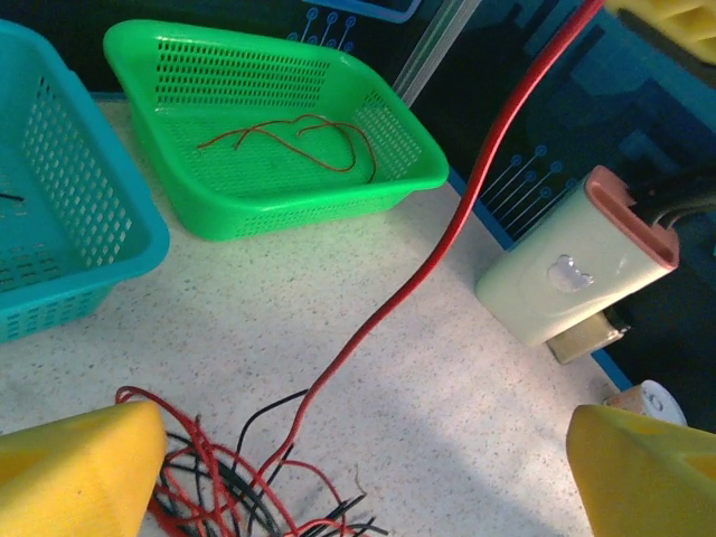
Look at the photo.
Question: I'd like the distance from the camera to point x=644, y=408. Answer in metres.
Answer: 0.534

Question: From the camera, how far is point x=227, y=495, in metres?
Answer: 0.306

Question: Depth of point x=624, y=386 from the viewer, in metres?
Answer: 0.662

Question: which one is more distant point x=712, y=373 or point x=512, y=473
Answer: point x=712, y=373

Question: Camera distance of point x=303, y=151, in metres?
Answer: 0.605

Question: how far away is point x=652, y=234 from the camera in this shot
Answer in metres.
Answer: 0.488

